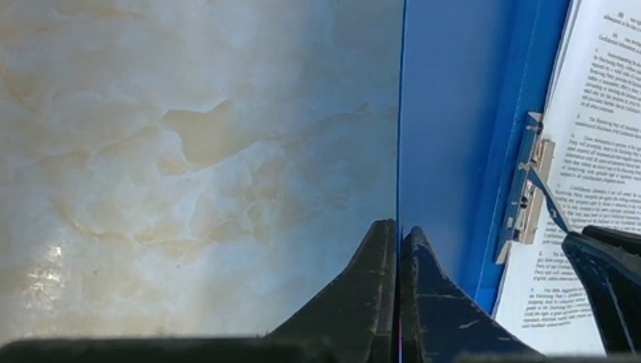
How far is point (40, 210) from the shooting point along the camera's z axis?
0.253 metres

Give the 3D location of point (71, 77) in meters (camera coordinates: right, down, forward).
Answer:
(-0.099, -0.042, 0.244)

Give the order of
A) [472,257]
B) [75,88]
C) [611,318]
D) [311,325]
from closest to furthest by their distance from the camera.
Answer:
[311,325], [75,88], [611,318], [472,257]

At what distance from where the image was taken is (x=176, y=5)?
0.251 meters

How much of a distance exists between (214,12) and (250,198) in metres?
0.089

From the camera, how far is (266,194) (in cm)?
29.1

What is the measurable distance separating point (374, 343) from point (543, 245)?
332mm

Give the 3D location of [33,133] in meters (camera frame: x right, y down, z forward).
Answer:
(-0.113, -0.019, 0.245)

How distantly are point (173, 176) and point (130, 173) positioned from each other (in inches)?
0.70

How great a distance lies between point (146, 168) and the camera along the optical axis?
26.5cm

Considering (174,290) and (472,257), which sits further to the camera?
(472,257)

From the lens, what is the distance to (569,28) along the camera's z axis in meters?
0.337

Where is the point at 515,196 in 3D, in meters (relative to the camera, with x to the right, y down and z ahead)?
(0.125, 0.009, 0.355)

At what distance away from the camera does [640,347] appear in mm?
249

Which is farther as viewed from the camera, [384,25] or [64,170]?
[384,25]

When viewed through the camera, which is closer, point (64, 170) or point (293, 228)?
point (64, 170)

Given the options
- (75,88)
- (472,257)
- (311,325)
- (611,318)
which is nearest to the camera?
(311,325)

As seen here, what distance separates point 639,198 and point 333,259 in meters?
0.252

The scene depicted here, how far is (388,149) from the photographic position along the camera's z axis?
31.2 cm

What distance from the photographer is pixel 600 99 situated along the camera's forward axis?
1.191ft

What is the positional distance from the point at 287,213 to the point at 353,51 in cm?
8.8

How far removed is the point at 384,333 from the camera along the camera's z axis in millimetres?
82

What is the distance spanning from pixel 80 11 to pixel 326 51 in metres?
0.107
